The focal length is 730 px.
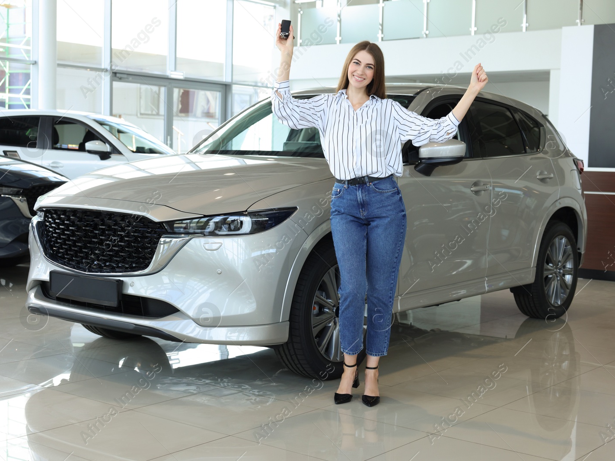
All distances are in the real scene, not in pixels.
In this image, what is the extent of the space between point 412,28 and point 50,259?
12.1 metres

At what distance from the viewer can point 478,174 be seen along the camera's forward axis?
4223mm

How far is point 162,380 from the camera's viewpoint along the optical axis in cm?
356

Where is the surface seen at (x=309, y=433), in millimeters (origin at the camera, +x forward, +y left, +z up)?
(2899, -7, -805)

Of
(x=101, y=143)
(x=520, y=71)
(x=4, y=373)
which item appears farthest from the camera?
(x=520, y=71)

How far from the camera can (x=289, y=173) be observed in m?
3.41

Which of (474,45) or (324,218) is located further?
(474,45)

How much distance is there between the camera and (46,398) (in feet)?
10.6

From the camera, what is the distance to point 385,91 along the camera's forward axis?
3.57 m

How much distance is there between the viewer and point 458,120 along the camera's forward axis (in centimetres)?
313

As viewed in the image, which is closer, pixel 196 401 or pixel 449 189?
pixel 196 401

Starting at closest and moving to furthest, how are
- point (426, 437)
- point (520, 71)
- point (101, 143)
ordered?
1. point (426, 437)
2. point (101, 143)
3. point (520, 71)

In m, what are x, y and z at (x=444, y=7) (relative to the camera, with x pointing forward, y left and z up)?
(13.94, -2.61, 4.25)

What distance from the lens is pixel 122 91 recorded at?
52.9 ft

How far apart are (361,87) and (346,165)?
14.6 inches

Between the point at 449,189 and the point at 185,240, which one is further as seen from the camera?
the point at 449,189

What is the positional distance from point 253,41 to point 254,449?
57.0 ft

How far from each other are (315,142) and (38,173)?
2991 millimetres

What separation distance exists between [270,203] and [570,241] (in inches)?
119

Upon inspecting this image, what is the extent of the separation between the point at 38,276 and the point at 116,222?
0.63m

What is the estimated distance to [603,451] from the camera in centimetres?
281

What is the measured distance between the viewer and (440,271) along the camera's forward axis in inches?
156

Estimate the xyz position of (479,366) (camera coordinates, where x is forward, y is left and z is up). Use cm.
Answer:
(406, -95, -75)
